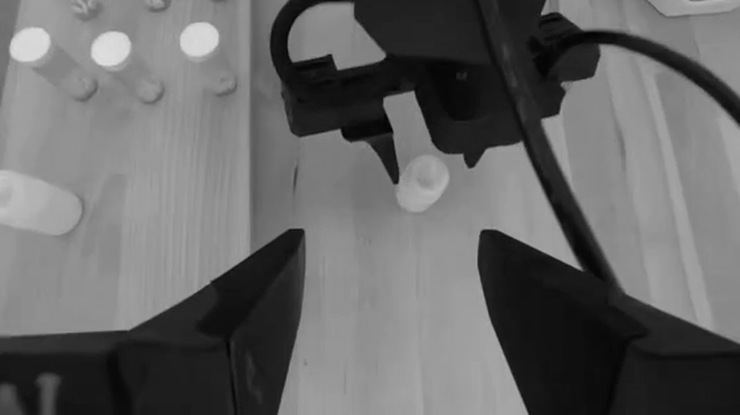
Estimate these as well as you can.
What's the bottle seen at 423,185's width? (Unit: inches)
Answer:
roughly 1.5 inches
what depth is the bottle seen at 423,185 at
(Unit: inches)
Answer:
I'd say 12.5 inches.
